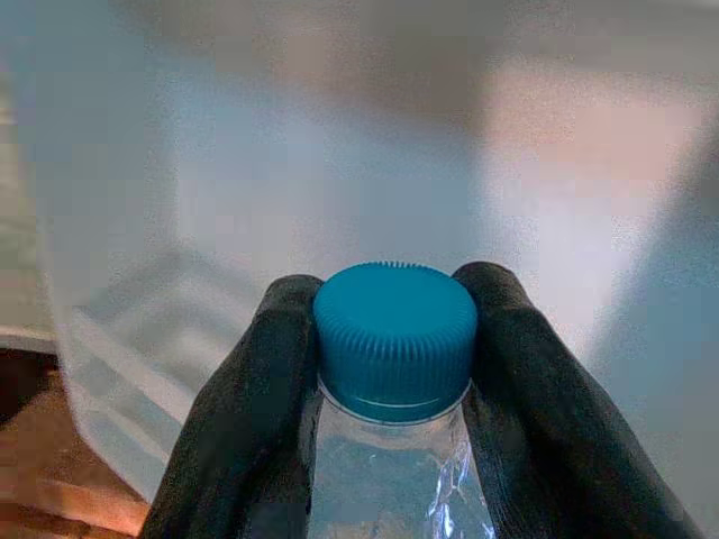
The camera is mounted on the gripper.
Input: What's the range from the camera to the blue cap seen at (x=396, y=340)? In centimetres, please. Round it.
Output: 7
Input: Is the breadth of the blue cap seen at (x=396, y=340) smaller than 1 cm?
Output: nope
